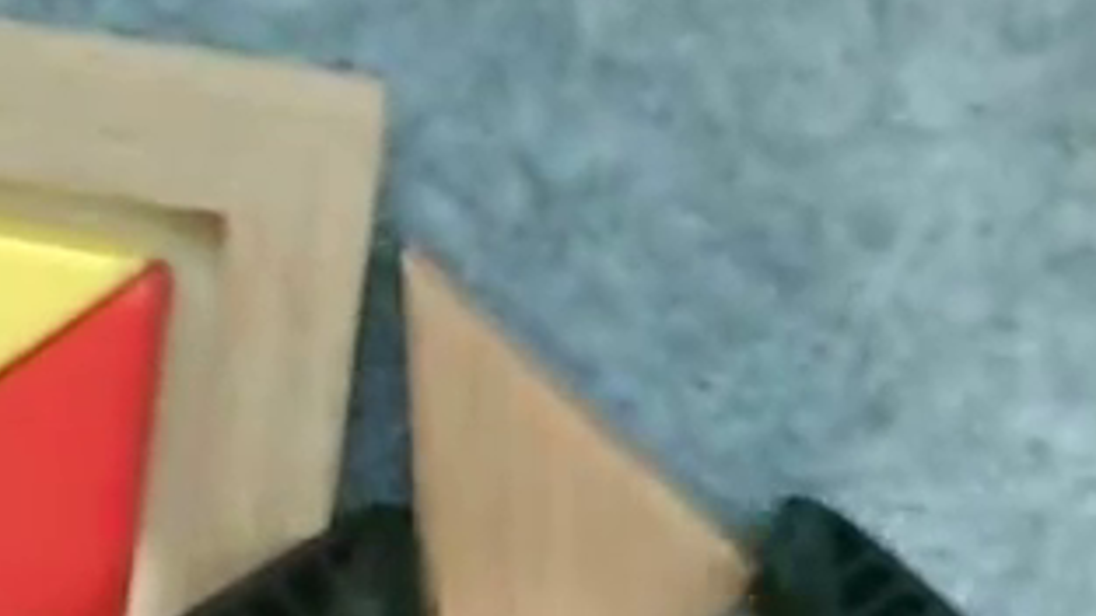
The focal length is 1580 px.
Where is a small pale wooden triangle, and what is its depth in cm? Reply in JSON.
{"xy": [540, 467], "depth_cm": 11.5}
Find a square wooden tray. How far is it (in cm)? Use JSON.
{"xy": [271, 169], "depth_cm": 10.7}
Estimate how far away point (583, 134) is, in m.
0.12
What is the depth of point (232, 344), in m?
0.11
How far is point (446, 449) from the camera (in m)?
0.12
